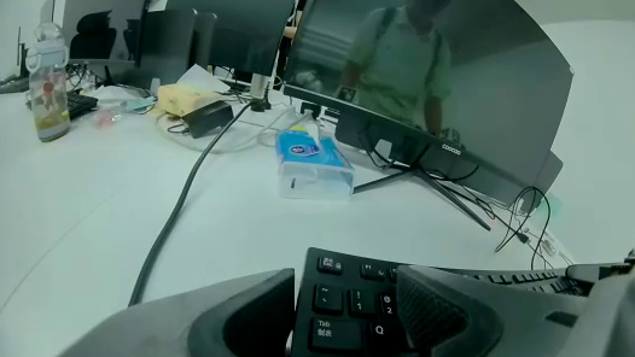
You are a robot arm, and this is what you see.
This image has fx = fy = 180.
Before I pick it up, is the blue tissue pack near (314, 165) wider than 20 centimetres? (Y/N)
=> N
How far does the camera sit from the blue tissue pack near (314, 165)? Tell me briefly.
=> The blue tissue pack near (314, 165) is at a depth of 0.217 metres.
